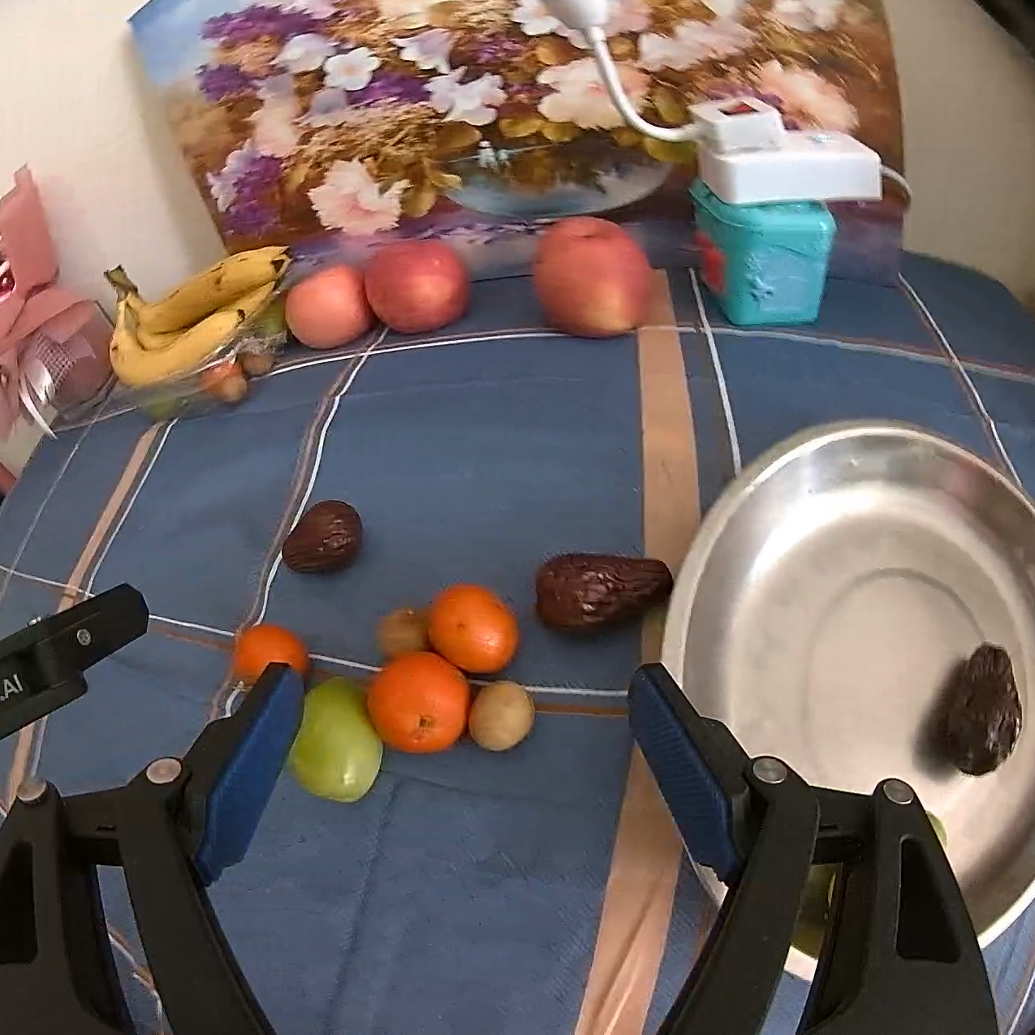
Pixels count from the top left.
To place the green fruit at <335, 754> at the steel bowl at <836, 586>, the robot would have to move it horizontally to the right in the image.
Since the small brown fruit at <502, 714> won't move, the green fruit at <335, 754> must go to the right in the image to meet it.
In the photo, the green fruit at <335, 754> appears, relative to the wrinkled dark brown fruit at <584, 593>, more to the left.
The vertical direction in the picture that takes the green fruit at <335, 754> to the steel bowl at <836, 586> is up.
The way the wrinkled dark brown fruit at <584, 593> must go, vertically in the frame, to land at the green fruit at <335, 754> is down.
